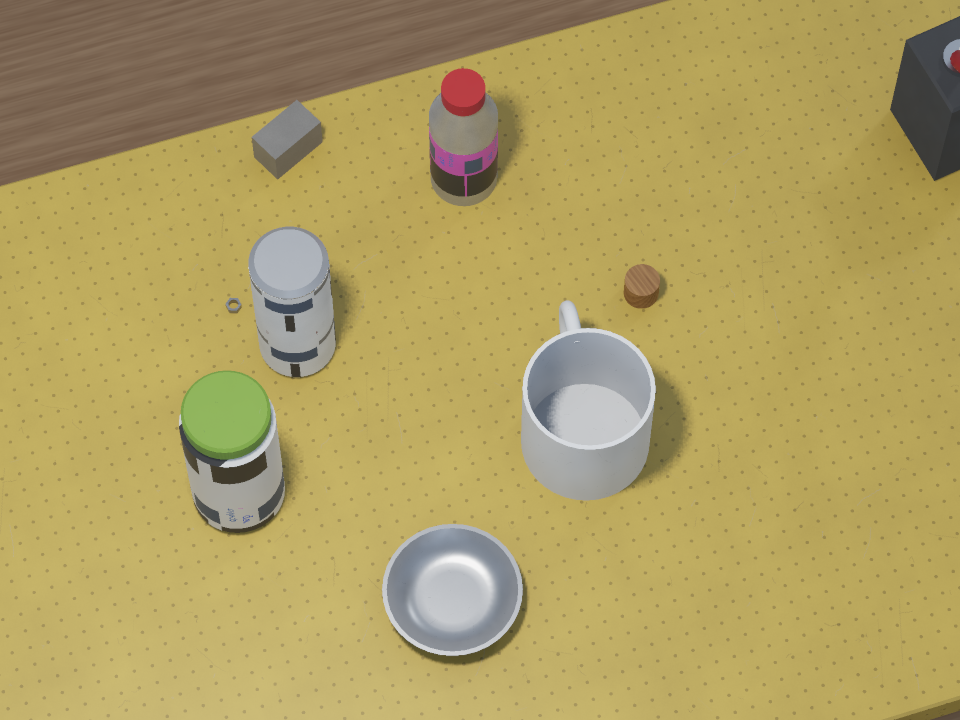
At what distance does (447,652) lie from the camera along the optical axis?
227.5 cm

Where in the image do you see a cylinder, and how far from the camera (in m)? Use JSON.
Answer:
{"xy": [641, 286], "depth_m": 2.384}

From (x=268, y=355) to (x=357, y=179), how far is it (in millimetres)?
161

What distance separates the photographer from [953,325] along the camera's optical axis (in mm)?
2395

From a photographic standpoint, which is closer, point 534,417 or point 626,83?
point 534,417

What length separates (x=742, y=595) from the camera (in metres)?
2.312

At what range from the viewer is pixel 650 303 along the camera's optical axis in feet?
7.860

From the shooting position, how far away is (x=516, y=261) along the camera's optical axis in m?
2.415

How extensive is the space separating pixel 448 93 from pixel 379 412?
225mm

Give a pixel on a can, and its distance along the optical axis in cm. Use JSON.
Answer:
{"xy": [292, 301], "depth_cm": 226.3}

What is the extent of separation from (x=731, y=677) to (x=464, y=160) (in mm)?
399

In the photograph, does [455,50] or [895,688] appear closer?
[895,688]

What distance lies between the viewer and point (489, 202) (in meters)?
2.434

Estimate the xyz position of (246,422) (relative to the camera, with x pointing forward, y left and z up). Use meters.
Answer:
(2.210, 0.150, -0.040)

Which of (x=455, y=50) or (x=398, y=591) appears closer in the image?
(x=398, y=591)

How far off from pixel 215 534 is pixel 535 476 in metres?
0.221

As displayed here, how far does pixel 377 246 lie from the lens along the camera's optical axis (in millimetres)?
2419

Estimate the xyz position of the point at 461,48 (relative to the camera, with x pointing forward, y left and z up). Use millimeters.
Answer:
(3465, 19, 313)

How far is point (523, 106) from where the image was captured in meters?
2.466
